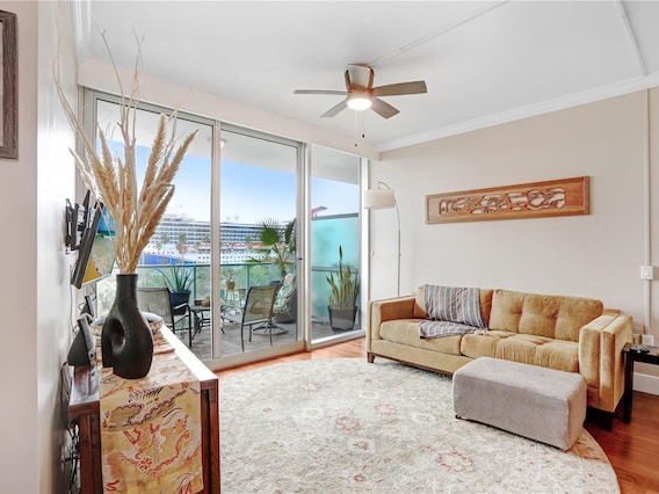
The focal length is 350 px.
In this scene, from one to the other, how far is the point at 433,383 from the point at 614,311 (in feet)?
5.50

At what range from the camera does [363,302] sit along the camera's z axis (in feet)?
17.2

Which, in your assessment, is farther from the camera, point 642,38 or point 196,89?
point 196,89

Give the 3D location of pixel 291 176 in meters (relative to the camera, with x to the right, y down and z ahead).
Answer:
(-0.47, -0.86, 4.38)

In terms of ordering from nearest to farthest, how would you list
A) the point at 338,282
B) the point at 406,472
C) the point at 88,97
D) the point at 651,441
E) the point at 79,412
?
the point at 79,412
the point at 406,472
the point at 651,441
the point at 88,97
the point at 338,282

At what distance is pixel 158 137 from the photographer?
117 centimetres

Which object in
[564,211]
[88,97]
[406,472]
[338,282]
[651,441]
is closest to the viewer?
[406,472]

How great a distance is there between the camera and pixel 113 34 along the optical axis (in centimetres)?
246

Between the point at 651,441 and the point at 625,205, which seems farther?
the point at 625,205

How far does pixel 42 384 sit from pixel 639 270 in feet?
13.4

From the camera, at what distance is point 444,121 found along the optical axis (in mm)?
4166

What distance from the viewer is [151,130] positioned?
3.38 metres

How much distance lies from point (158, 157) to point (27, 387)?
744mm

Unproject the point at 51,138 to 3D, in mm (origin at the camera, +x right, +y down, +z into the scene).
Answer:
(-886, -346, 1126)

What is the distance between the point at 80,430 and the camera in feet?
3.46

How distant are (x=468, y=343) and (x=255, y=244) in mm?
2404

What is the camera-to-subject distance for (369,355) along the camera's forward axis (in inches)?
151

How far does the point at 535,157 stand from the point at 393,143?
5.99 feet

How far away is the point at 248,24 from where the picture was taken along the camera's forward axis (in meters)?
2.35

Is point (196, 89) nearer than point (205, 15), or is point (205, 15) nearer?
point (205, 15)

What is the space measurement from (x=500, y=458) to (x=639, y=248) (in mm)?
2364

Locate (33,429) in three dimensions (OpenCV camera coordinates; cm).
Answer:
(-69, 43, 82)

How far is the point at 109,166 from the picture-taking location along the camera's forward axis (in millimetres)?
1132
